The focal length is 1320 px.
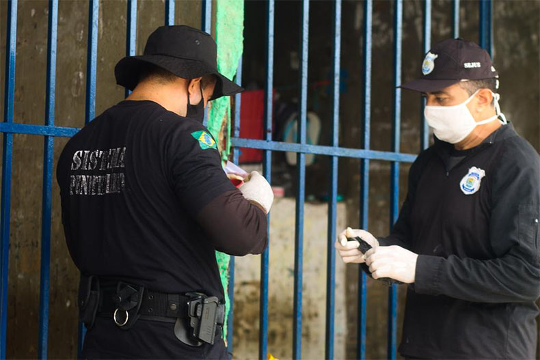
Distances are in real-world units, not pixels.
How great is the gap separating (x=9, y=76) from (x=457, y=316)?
174cm

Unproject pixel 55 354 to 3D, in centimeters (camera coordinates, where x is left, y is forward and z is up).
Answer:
(107, 654, -87)

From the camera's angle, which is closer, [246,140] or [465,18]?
[246,140]

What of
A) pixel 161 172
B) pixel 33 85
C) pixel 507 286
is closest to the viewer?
pixel 161 172

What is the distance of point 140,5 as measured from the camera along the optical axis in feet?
20.2

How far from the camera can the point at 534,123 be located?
26.7 feet

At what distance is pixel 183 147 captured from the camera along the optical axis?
3.50 m

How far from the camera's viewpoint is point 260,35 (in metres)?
13.6

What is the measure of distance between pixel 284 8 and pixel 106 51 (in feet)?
23.3

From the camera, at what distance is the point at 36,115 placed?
656cm

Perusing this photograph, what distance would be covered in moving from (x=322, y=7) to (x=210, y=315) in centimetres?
923

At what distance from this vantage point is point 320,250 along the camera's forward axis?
1168cm

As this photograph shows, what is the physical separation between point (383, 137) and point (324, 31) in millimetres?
1851

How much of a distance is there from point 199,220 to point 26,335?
3430 millimetres

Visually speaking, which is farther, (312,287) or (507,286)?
(312,287)

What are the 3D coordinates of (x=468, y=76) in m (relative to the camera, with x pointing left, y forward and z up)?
(-0.72, 4.78, 0.38)

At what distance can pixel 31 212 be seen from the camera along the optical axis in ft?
21.4

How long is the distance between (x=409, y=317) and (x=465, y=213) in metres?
0.51

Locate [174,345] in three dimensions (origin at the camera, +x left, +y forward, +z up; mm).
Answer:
(257, 3557, -449)

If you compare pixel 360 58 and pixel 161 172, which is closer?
pixel 161 172

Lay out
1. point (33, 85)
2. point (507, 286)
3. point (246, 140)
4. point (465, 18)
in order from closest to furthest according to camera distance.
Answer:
point (507, 286)
point (246, 140)
point (33, 85)
point (465, 18)

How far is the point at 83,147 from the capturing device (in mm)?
3793

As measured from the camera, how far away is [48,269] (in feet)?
15.0
